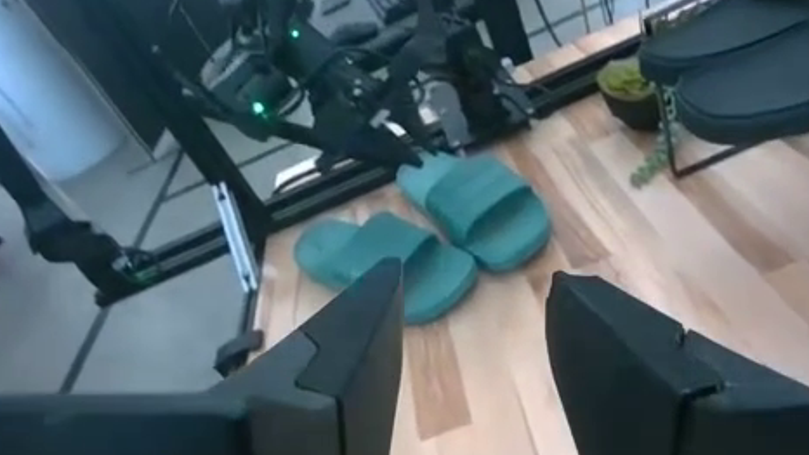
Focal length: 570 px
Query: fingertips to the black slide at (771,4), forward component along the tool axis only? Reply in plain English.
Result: Along the tool axis, the black slide at (771,4) sits beyond the tool tip by 36 cm.
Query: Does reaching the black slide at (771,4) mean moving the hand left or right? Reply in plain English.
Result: To grasp the black slide at (771,4), the jaws have to slide right.
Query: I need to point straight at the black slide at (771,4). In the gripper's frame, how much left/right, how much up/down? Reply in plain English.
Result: In gripper coordinates, pointing the fingers straight at the black slide at (771,4) calls for a shift of 26 cm right and 3 cm up.
